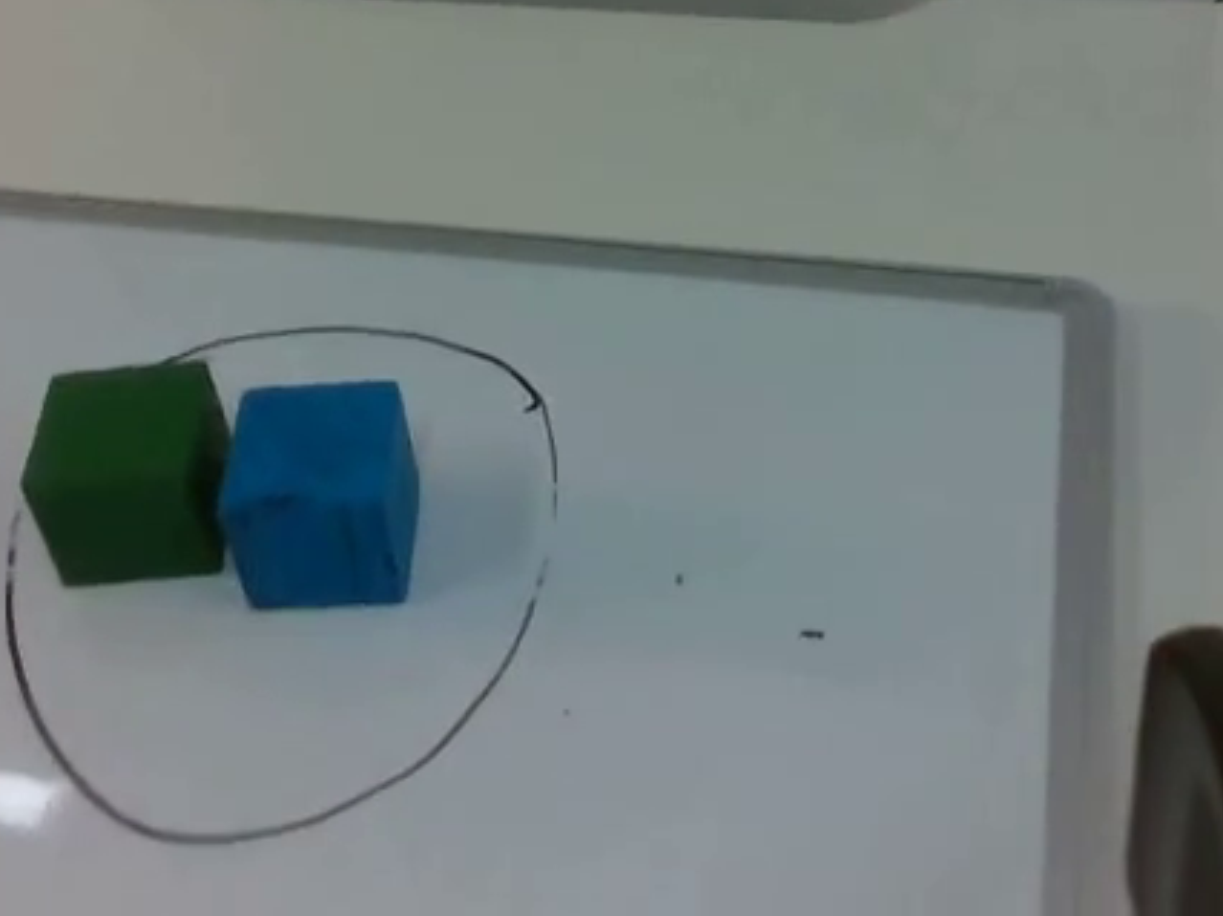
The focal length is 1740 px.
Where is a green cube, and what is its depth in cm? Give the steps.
Position in the image: (127, 455)
Edge pixels: (117, 371), (135, 577)
Apparent size = sqrt((135 - 117)^2 + (577 - 371)^2) = 207 px
Real size ≈ 6.4 cm
Depth = focal length * real size / apparent size = 1740 * 6.4 / 207 = 53.8 cm
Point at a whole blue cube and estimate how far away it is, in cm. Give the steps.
Position in the image: (320, 486)
Edge pixels: (318, 386), (318, 607)
Apparent size = 607 - 386 = 221 px
Real size ≈ 6.7 cm
Depth = focal length * real size / apparent size = 1740 * 6.7 / 221 = 52.8 cm
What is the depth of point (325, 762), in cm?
49.4
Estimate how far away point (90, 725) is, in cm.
51.0
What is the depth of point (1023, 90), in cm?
72.2
